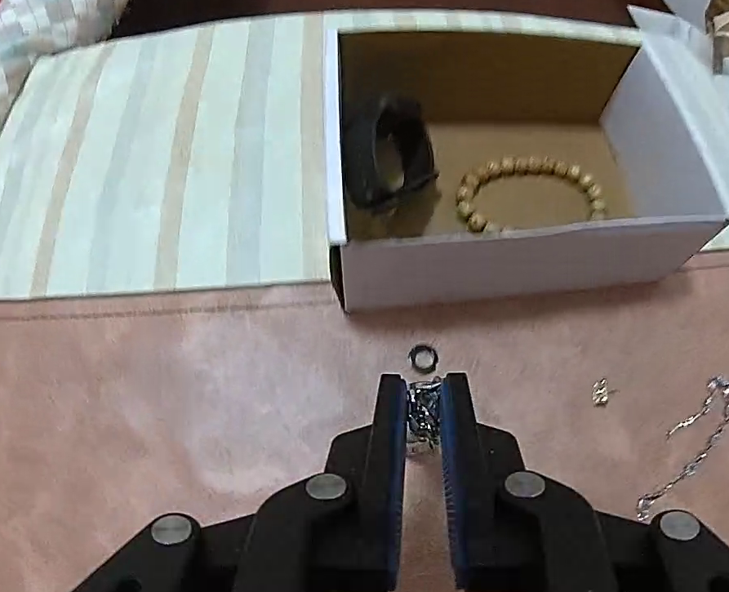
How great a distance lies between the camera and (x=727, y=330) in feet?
0.773

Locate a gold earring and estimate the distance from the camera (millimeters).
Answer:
(602,393), 224 millimeters

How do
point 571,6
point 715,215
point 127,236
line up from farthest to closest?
point 571,6
point 127,236
point 715,215

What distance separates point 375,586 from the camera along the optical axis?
0.213 feet

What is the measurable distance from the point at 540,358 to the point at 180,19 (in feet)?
3.628

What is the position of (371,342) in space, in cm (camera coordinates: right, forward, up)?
(0.3, 23.5, -2.2)

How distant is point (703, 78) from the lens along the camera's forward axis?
31.8cm

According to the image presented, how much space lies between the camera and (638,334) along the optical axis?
23.6 cm

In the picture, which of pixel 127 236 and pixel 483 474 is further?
pixel 127 236

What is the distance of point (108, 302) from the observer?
240 mm

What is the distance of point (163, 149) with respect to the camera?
0.277 meters

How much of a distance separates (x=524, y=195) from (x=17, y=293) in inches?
11.75

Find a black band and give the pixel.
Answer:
(388,153)

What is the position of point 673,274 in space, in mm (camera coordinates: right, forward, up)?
(178, 249, 10)

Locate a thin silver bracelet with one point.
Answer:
(727, 408)

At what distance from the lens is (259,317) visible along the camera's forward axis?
9.42 inches

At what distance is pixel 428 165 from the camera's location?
26.3 centimetres

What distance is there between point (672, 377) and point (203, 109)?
31.6cm

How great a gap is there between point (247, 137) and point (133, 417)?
0.169 metres

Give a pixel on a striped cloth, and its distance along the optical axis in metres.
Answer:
(147, 161), 0.273 metres

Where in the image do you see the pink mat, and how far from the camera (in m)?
(155, 438), 0.216 m

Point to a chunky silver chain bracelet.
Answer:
(422, 418)

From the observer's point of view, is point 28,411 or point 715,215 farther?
point 28,411
